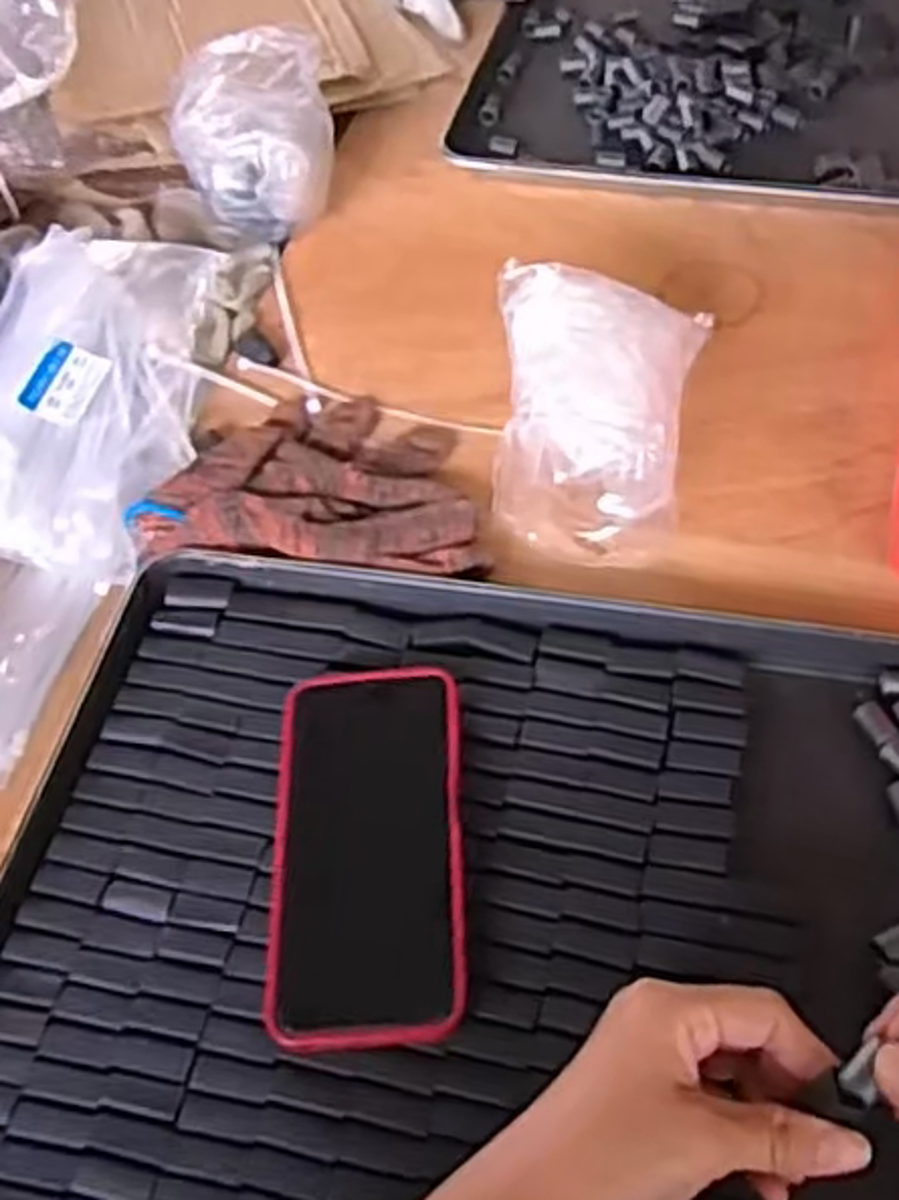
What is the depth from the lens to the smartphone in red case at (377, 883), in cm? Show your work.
Edges: (365, 671), (365, 1049)
Physical size across the view ≈ 16.1 cm
Size in the image = 1049 − 671 = 378 px
Focal length ≈ 1200 px
Depth = focal length × physical size / size in the image = 1200 × 16.1 / 378 = 51.1 cm
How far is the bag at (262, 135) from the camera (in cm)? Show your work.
Edges: (256, 26), (256, 243)
Physical size across the view ≈ 14.5 cm
Size in the image = 243 − 26 = 217 px
Depth = focal length × physical size / size in the image = 1200 × 14.5 / 217 = 80.2 cm
